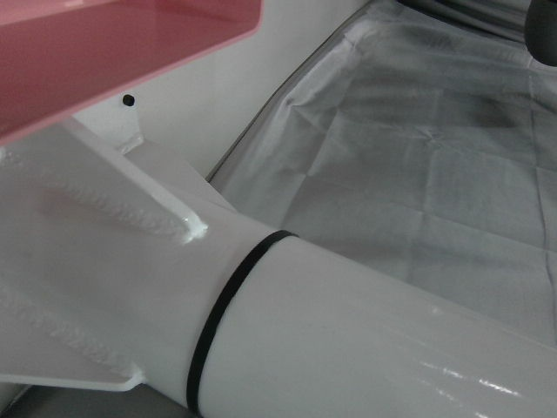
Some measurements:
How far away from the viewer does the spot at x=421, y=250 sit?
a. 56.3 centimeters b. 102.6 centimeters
a.

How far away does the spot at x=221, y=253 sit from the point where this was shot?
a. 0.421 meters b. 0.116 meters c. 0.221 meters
c.

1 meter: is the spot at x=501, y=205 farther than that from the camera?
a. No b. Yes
a.

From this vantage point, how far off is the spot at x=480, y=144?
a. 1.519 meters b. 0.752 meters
b.

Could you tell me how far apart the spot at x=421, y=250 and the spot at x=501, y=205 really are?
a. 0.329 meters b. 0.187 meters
b.

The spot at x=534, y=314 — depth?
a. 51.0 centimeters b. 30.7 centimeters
a.

